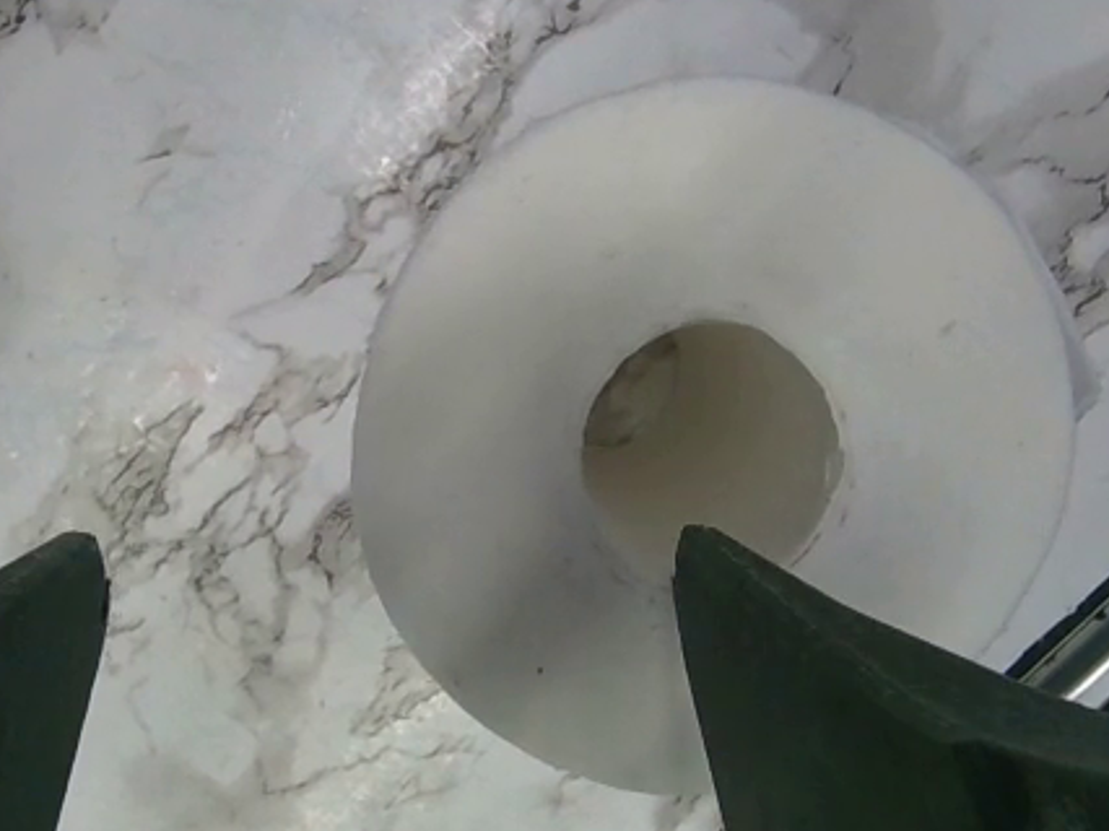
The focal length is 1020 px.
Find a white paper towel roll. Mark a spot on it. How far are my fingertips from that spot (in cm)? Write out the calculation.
Where the fingertips would meet: pixel (385, 559), depth ~ 14.9 cm
White paper towel roll: pixel (718, 302), depth ~ 14.8 cm
Ahead = object depth - fingertip depth = 14.8 - 14.9 = -0.1 cm
Right of the fingertips ~ 4.8 cm
Down from the fingertips ~ -3.7 cm
Total distance = sqrt(ahead**2 + right**2 + down**2) = sqrt((-0.1)**2 + 4.8**2 + (-3.7)**2) = 6.1 cm
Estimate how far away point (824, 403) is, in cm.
15.4
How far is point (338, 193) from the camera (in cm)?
26.0
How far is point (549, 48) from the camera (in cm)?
25.3
